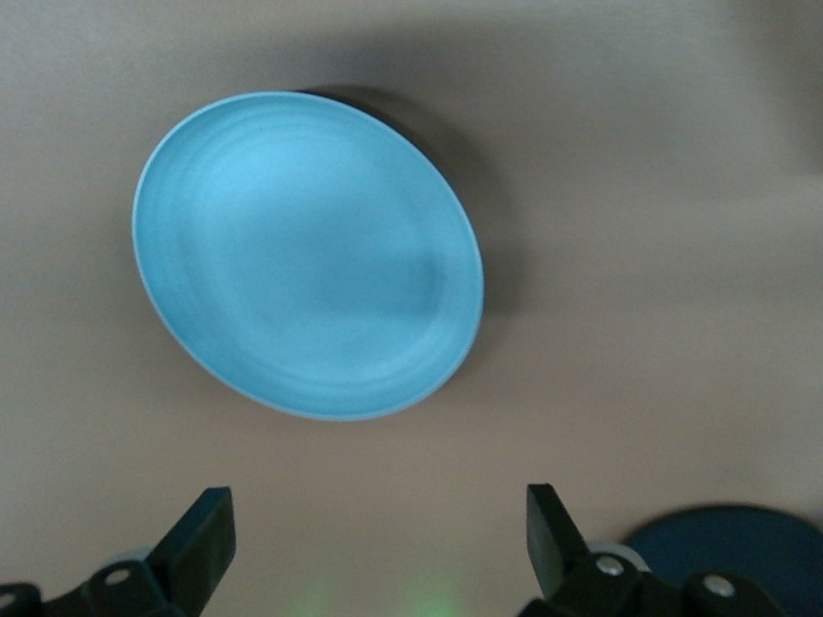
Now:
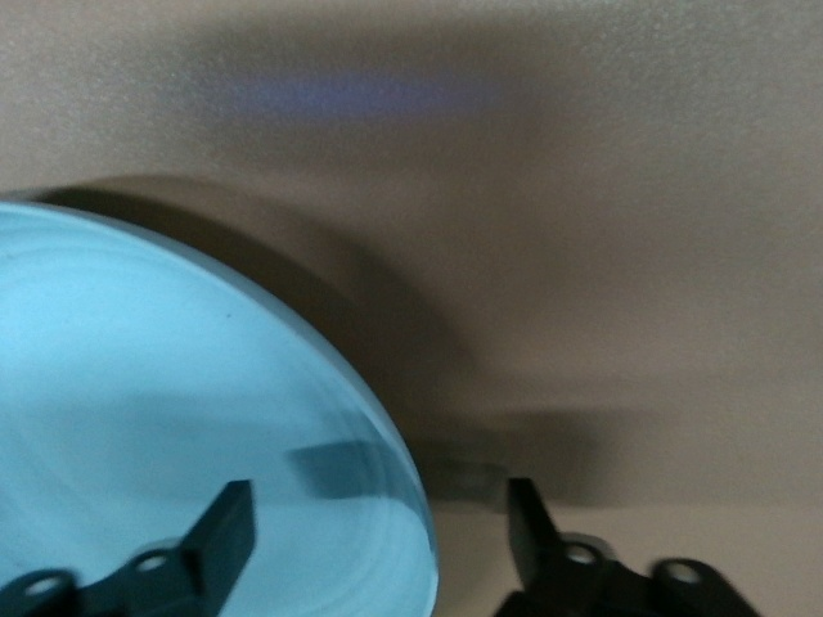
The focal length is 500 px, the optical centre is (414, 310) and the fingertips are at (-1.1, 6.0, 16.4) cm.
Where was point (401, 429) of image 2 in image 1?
[481, 248]
